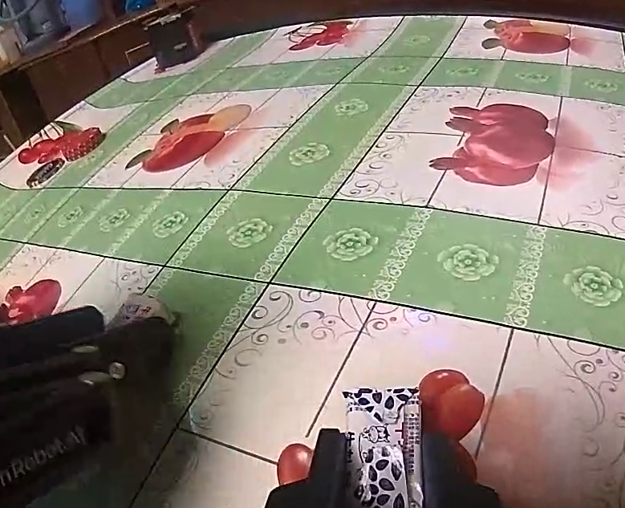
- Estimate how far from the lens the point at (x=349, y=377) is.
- Roughly 6.0 inches.
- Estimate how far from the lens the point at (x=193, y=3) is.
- Roughly 47.9 inches.
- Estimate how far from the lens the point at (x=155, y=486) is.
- Roughly 5.4 inches.
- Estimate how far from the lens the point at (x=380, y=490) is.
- Roughly 4.1 inches.
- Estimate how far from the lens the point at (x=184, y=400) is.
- Roughly 6.4 inches.
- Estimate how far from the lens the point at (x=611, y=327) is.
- Roughly 5.5 inches.
